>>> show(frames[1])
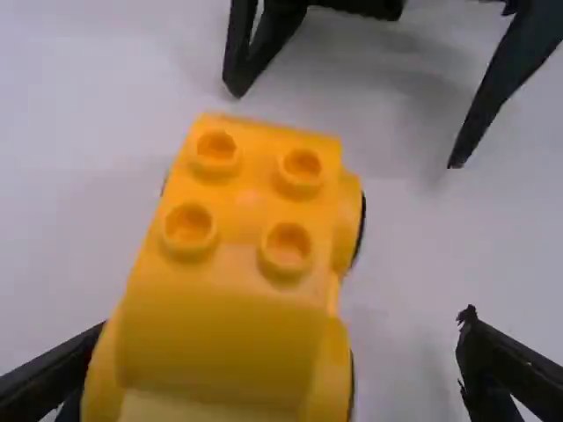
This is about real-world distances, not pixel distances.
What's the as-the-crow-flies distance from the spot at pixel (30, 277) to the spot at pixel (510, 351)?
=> 13.6 centimetres
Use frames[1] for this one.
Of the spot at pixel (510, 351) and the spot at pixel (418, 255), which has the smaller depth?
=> The spot at pixel (510, 351)
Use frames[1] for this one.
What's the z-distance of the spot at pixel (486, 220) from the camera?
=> 13.9 centimetres
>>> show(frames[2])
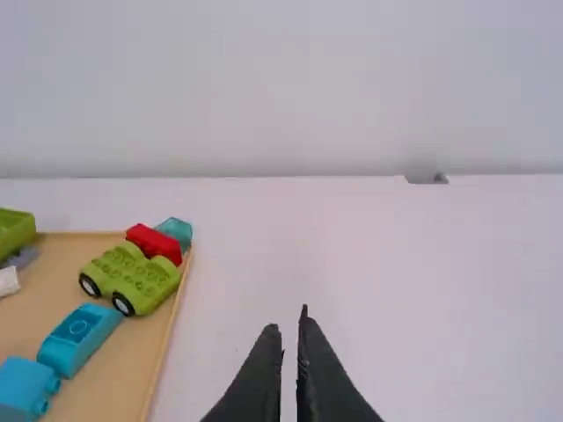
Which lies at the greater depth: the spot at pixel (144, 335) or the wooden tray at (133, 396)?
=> The spot at pixel (144, 335)
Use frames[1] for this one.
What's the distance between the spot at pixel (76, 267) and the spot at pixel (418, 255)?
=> 11.9 centimetres
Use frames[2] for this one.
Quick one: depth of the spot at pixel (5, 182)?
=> 54.7 centimetres
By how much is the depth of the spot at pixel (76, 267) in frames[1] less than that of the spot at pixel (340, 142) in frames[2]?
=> 46.0 centimetres
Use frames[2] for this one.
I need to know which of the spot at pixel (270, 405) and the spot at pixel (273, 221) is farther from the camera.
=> The spot at pixel (273, 221)
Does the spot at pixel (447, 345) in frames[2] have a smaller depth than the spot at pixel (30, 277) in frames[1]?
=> No
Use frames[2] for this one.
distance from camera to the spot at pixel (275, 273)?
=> 38.0 centimetres
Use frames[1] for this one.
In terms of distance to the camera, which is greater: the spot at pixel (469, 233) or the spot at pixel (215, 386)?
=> The spot at pixel (469, 233)
